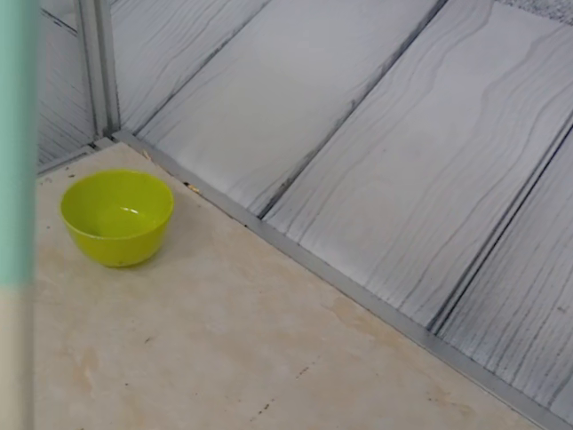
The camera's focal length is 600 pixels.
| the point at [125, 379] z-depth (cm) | 47.8 |
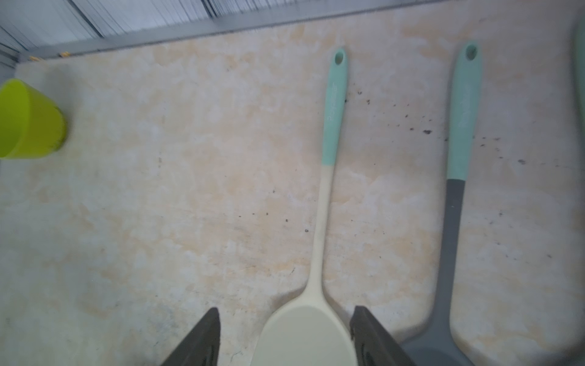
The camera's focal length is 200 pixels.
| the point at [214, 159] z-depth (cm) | 25.0 |
